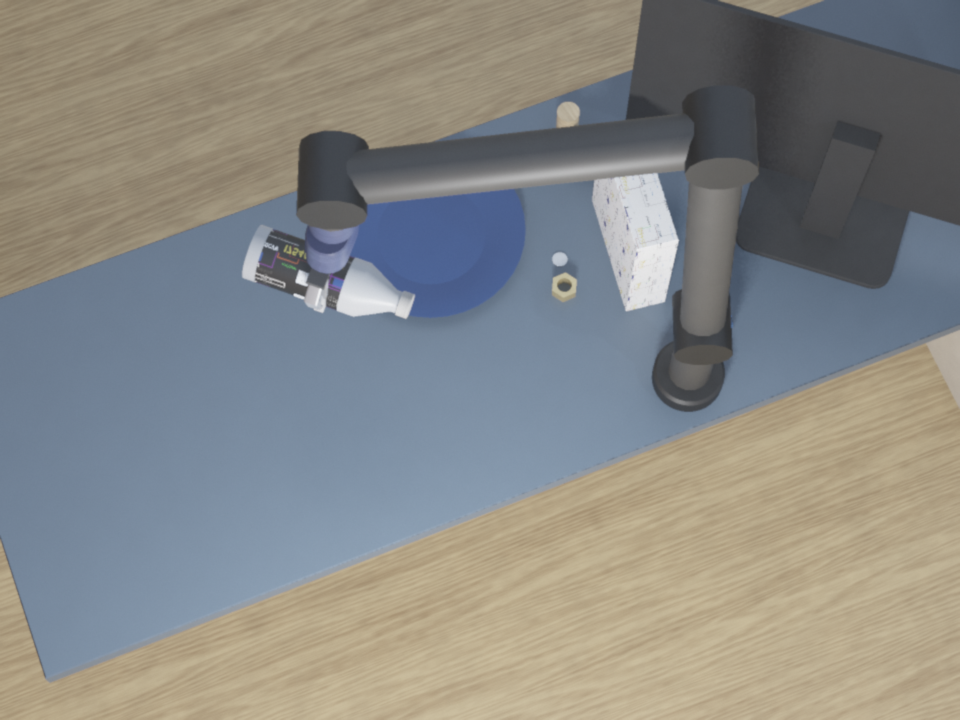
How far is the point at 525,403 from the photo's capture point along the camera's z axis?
8.389 ft

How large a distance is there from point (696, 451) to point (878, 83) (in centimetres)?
123.3

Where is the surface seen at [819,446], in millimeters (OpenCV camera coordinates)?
(604, 154, 3406)

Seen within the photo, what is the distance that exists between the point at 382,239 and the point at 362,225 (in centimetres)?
3.4

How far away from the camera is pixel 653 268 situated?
8.133 feet

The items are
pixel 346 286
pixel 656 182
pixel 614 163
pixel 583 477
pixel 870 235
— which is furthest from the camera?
pixel 583 477

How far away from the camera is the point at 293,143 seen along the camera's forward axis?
11.875 ft

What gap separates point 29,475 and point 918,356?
1.683 m

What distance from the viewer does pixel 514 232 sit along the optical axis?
2.626 m

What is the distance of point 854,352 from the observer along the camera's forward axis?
8.461 ft

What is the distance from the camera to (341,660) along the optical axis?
10.759ft

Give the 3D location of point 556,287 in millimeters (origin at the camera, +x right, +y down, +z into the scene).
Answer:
(104, -98, 2596)

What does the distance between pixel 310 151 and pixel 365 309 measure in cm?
31.2

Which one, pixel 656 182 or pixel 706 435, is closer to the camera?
pixel 656 182

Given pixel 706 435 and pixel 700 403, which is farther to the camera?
pixel 706 435

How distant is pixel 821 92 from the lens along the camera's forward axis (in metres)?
2.339

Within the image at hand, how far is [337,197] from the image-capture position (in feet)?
6.331
